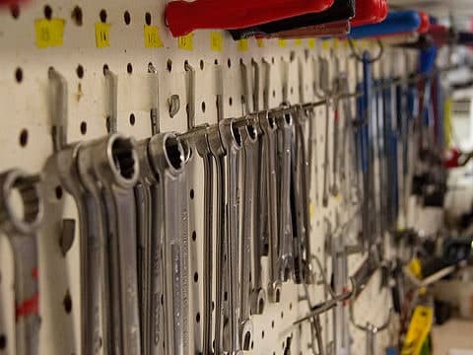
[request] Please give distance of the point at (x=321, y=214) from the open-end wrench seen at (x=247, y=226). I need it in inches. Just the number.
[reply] 11.3
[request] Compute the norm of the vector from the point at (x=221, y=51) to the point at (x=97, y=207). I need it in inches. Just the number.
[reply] 9.1
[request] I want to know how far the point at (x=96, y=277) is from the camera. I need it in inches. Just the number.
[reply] 23.1
